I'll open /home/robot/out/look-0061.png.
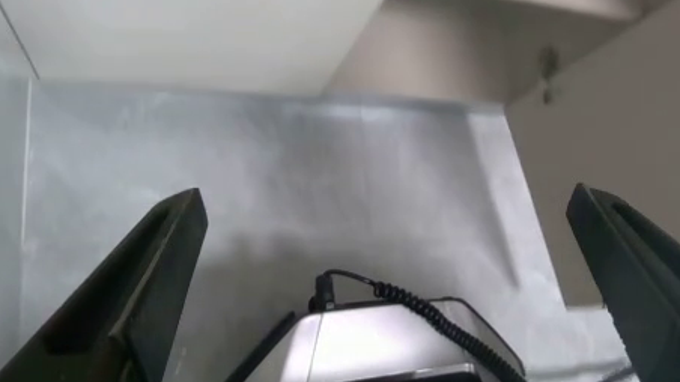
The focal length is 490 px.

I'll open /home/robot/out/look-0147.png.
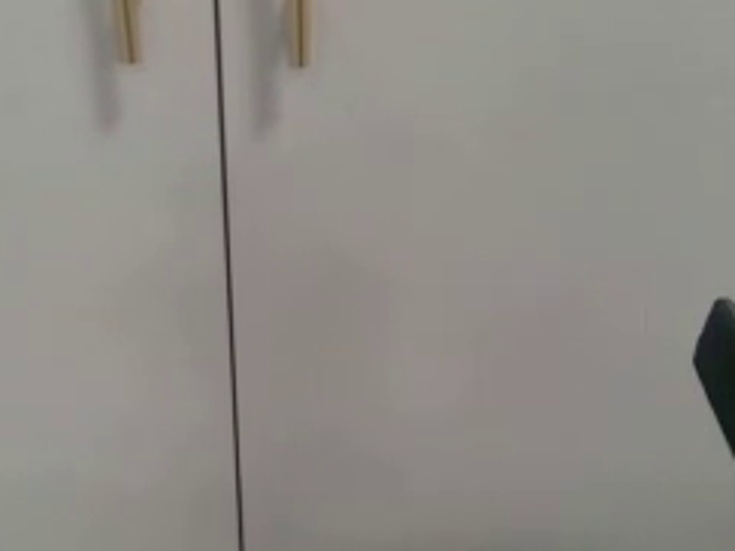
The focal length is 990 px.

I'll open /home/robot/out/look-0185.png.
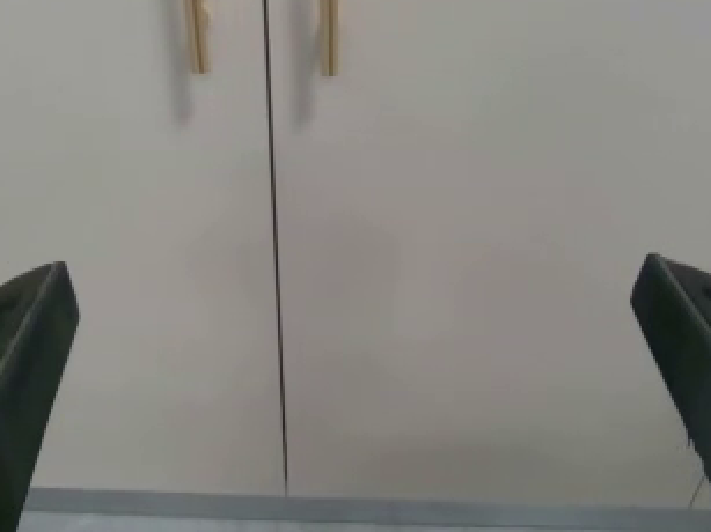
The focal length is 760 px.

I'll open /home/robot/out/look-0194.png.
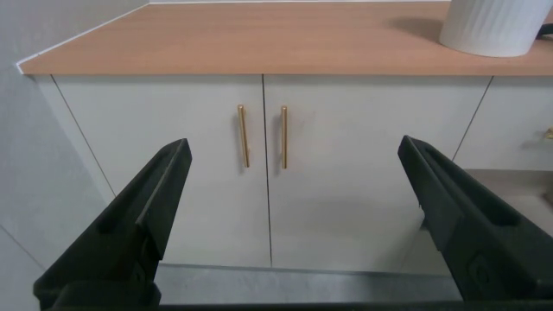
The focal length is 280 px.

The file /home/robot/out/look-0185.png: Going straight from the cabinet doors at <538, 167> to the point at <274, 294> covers 223 mm.
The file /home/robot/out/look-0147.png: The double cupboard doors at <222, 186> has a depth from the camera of 545 mm.
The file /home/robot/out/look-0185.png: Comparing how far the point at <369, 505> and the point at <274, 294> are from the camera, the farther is the point at <369, 505>.
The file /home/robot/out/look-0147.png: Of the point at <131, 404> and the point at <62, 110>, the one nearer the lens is the point at <62, 110>.
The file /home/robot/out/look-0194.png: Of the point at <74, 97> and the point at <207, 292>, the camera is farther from the point at <207, 292>.
